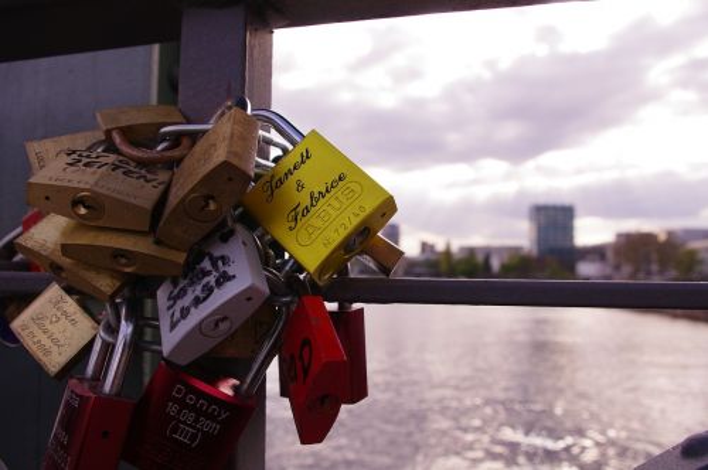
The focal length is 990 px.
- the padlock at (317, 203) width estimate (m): 0.041
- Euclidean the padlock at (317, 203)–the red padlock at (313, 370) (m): 0.066
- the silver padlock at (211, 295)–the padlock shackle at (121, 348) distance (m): 0.058
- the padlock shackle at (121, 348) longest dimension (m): 0.040
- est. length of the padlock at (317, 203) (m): 0.066
